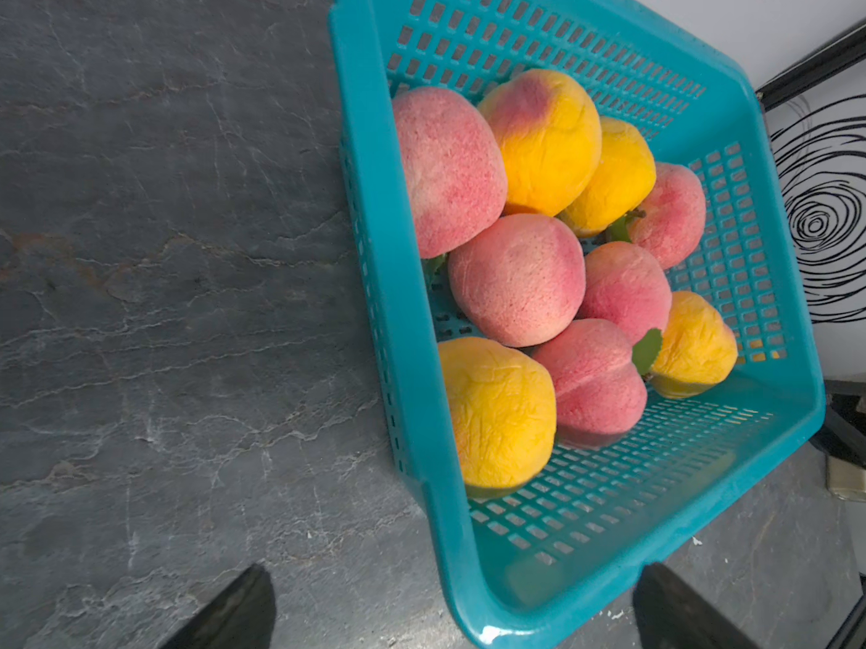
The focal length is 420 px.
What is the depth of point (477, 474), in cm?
18.4
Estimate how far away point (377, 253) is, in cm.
12.5
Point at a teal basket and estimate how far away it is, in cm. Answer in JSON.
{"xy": [541, 553], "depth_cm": 16.2}
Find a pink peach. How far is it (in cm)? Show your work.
Position in the image: (516, 273)
Opposite edges: (468, 317), (578, 241)
Apparent size = √((578 − 468)² + (317 − 241)²) = 134 px
Physical size ≈ 7.1 cm
Distance = focal length × physical size ÷ apparent size = 420 × 7.1 ÷ 134 = 22.3 cm
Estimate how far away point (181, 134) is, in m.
0.194
